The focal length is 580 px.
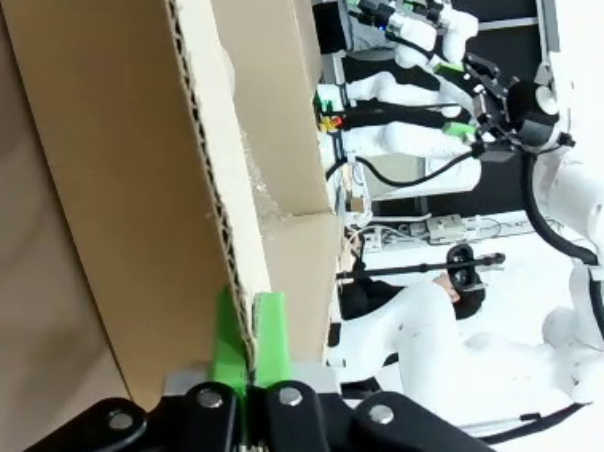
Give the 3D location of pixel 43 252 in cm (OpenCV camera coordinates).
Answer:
(-11.6, 1.4, 24.4)

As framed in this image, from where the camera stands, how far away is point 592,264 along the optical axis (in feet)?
2.688

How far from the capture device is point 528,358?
102.1 cm

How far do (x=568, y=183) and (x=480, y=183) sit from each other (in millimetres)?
4587

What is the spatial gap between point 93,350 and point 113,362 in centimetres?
1.7

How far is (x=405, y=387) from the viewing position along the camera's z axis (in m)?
0.973

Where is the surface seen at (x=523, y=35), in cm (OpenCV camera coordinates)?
(191.3, -155.2, 447.9)

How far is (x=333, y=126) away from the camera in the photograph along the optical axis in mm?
2312

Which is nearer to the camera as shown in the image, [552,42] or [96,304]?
[96,304]

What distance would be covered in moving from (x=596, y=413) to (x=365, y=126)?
2.434 m

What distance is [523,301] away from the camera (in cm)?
429.5

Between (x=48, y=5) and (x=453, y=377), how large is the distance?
2.994 ft

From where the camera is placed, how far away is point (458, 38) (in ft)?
7.705

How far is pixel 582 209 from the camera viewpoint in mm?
745

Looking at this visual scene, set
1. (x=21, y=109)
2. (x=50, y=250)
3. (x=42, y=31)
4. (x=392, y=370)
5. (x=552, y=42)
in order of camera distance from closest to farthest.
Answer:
(x=42, y=31) → (x=21, y=109) → (x=50, y=250) → (x=392, y=370) → (x=552, y=42)

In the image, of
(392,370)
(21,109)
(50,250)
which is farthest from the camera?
(392,370)

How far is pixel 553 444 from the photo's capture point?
10.073 feet

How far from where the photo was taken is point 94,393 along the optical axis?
0.896 ft

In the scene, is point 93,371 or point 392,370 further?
point 392,370

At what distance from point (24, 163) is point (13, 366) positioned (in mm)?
89

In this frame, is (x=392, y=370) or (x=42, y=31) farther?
(x=392, y=370)

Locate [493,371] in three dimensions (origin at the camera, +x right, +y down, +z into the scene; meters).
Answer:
(0.349, 0.265, 0.993)

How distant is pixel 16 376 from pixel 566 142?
2.493 feet
